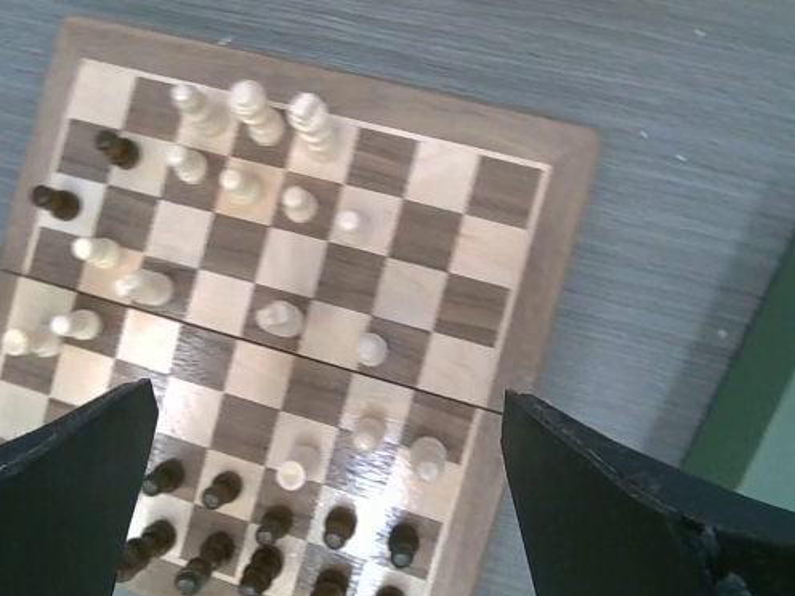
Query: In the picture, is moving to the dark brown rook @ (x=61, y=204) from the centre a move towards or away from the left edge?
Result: towards
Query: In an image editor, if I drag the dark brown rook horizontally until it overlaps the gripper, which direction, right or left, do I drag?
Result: right
